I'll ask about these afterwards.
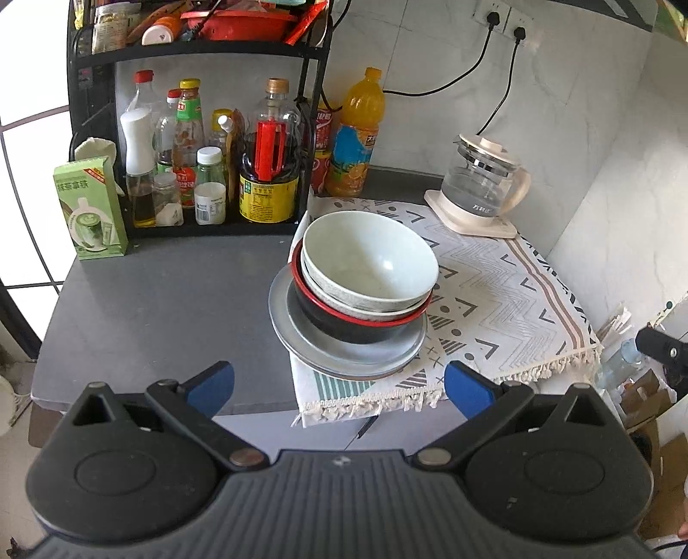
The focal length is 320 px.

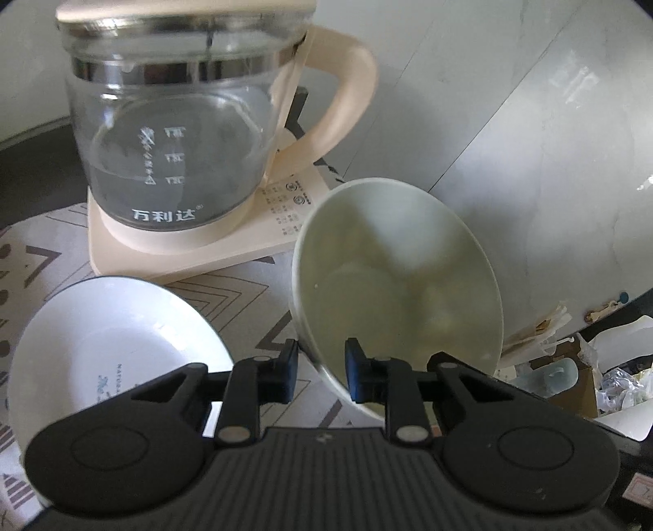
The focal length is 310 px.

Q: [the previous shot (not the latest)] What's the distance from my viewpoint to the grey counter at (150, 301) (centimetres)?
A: ~40.2 centimeters
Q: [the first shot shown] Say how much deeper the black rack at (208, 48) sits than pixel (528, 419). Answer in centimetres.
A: ~23.8 centimeters
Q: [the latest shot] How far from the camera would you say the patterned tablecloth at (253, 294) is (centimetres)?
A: ~24.3 centimeters
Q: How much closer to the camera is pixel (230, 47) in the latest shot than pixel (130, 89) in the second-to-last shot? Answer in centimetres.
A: 33.6 centimeters
